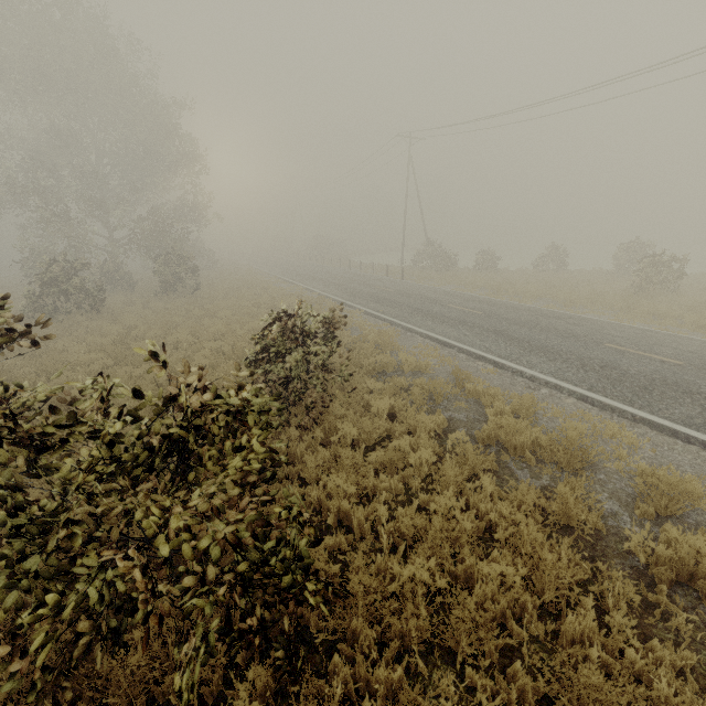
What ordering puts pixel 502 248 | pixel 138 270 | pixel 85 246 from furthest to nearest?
pixel 502 248
pixel 138 270
pixel 85 246

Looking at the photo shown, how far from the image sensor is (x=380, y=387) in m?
8.76

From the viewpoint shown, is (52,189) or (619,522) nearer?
(619,522)

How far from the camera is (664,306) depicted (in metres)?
15.9

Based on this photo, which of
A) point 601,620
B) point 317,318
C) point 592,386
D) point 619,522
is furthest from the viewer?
point 592,386

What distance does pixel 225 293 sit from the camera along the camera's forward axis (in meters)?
22.9

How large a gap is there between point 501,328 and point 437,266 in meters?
19.4

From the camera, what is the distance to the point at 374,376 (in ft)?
33.2

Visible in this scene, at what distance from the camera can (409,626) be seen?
140 inches

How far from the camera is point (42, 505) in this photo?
3191 millimetres

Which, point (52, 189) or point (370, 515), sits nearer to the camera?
point (370, 515)

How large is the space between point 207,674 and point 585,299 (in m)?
20.9

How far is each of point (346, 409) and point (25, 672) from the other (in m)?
5.88

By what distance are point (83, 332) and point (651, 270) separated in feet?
89.6

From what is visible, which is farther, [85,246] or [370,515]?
[85,246]

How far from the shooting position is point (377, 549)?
4.80m

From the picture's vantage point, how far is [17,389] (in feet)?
13.7

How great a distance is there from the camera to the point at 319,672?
3.49 m

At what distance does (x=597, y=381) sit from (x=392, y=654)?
8.12m

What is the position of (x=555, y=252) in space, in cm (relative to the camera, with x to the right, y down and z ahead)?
(1659, -827, 2894)

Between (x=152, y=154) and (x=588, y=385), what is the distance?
31.6 meters
